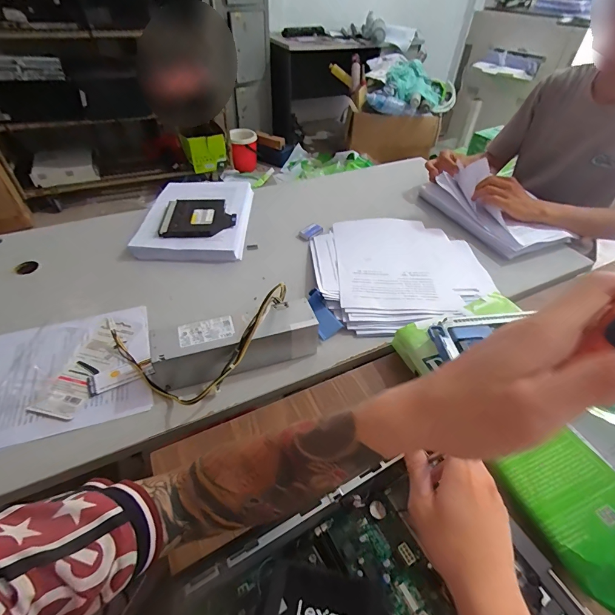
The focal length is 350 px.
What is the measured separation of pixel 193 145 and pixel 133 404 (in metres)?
2.333

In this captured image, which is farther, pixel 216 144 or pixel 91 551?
pixel 216 144

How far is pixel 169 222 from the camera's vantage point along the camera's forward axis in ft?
2.586

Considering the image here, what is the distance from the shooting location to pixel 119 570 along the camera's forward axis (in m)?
0.250

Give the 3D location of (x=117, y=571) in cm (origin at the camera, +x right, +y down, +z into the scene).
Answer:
(-13.4, 18.7, 25.0)

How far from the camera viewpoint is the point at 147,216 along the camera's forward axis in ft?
2.634

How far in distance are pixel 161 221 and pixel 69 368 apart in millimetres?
369

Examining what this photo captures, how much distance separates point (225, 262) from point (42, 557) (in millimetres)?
586

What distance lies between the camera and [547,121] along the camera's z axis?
1.036m

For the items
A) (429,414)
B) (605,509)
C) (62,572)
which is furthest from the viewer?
(605,509)

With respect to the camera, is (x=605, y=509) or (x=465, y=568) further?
(x=605, y=509)

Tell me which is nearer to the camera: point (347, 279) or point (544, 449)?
point (544, 449)

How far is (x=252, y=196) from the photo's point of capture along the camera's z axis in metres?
0.932

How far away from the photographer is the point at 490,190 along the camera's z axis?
805 mm

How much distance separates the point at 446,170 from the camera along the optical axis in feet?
3.171

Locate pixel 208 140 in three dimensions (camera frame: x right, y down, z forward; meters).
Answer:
(-0.667, -1.130, 2.384)

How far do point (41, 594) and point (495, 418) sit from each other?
0.293m

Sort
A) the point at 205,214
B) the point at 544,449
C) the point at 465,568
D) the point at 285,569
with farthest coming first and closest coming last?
the point at 205,214 > the point at 544,449 > the point at 285,569 > the point at 465,568

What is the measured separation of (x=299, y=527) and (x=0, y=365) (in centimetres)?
52.8

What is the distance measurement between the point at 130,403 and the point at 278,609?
0.340 m

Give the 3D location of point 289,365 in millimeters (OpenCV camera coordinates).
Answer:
(-29, 94, 570)

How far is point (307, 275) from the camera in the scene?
0.702 metres

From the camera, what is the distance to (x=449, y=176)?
929 millimetres
